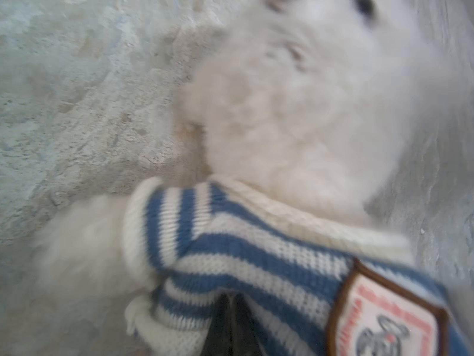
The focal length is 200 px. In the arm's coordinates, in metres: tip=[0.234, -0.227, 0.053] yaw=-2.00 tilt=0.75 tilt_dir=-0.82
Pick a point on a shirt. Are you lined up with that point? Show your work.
Shirt: pixel (248, 256)
Where the gripper would land if lowered straight down: (204, 282)
Error right in the picture ≈ 0.000 m
Error up in the picture ≈ 0.022 m
Picture right, in the arm's axes = (cos(yaw), sin(yaw)) = (cos(-2.00), sin(-2.00)) = (-0.416, -0.909)
Picture up, in the arm's axes = (-sin(yaw), cos(yaw)) = (0.909, -0.416)
Move = error right × picture right + error up × picture up = 0.000 × (-0.416, -0.909) + 0.022 × (0.909, -0.416) = (0.020, -0.009) m
Target = tip + move = (0.234, -0.227) + (0.020, -0.009) = (0.254, -0.236) m
Distance to move = √(0.020² + (-0.009)²) = 0.022 m
Lined up (within 0.02 m)? 0.022 ≥ 0.02, so no
